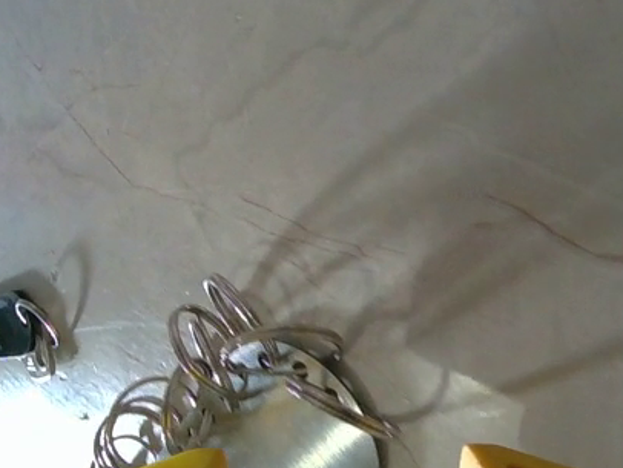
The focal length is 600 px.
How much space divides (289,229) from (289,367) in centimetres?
3.0

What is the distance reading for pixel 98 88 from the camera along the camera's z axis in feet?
0.485

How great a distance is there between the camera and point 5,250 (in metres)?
0.200

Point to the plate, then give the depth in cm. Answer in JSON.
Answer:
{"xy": [295, 467], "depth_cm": 13.3}

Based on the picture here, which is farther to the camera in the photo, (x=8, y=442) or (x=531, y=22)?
(x=8, y=442)

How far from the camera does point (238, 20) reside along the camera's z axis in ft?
0.379

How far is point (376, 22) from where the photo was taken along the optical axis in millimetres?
98

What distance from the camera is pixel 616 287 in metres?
0.083

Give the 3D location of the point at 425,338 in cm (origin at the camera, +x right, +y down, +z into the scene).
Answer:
(2.0, 1.8, 10.5)

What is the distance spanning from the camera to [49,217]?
17.6 centimetres

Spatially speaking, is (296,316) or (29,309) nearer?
(296,316)

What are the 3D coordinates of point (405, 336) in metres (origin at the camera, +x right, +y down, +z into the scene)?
(0.017, 0.019, 0.107)

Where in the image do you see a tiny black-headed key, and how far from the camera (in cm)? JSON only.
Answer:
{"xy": [3, 326], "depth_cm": 20.4}

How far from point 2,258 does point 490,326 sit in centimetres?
16.9

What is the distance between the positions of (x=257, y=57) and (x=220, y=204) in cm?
3.2

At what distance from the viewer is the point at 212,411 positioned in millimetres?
146

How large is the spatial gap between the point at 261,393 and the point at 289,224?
1.63 inches

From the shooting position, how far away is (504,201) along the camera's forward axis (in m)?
0.091

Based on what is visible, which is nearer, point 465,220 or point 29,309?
point 465,220
